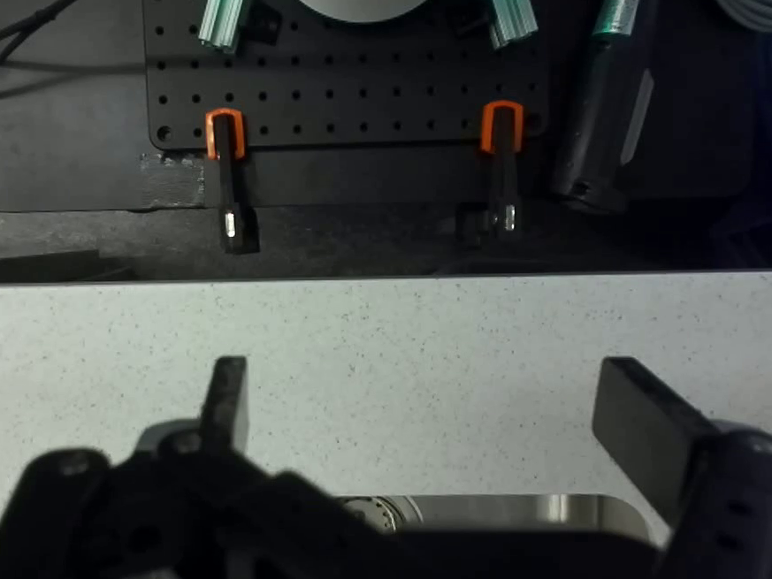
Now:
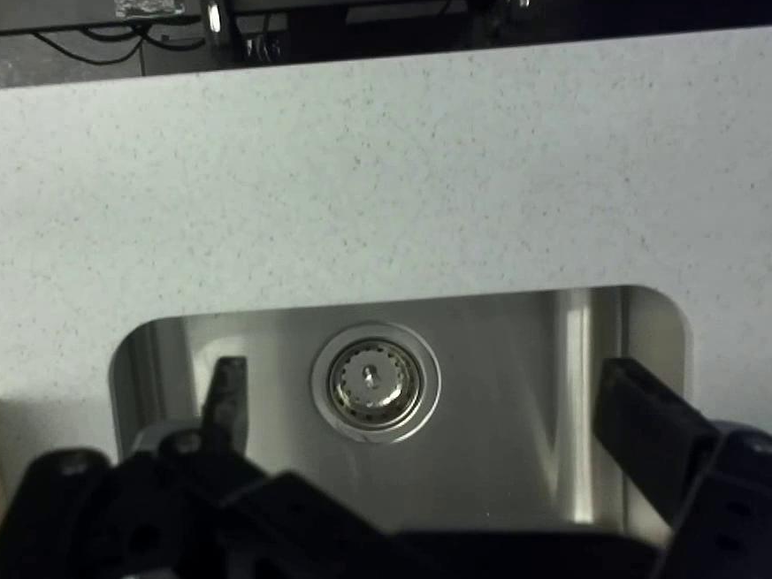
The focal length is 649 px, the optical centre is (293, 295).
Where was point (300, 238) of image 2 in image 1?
[296, 434]
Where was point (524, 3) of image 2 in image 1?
[509, 227]
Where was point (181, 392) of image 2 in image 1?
hidden
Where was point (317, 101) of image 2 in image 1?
[317, 314]
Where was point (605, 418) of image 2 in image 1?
on the gripper
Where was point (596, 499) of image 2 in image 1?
out of view
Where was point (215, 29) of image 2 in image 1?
[229, 233]
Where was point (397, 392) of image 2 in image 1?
hidden
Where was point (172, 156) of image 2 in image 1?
[184, 354]
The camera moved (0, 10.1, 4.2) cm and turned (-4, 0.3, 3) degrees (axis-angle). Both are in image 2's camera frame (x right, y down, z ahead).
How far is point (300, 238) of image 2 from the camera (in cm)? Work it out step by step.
Same point in image 1: (296, 434)
Lens distortion: small
Corrected for the turn = (296, 434) rotated by (4, -0.3, -3) degrees = (299, 387)
Shift in y = 387 − 238 = 149 px
Pixels from centre = 387 − 295 = 92 px
Depth = (focal length × move down − pixels from centre × move ahead) / shift = (649 × 10.1 − 92 × 4.2) / 149 = (6554.9 − 386.4) / 149 = 6168.5 / 149 = 41.4 cm
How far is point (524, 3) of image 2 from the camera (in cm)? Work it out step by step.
Same point in image 1: (509, 227)
Lens distortion: small
Corrected for the turn = (509, 227) rotated by (4, -0.3, -3) degrees = (502, 170)
Shift in y = 170 − 3 = 167 px
Pixels from centre = 170 − 295 = -125 px
Depth = (focal length × move down − pixels from centre × move ahead) / shift = (649 × 10.1 − (-125) × 4.2) / 167 = (6554.9 − (-525)) / 167 = 7079.9 / 167 = 42.4 cm
